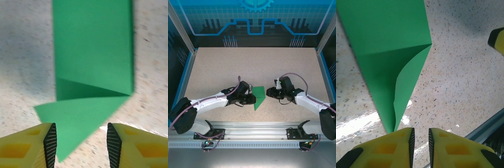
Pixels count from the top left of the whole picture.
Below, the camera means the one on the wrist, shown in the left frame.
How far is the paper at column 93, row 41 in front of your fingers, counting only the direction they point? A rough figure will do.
0.10 meters.
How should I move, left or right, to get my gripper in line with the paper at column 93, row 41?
Right.
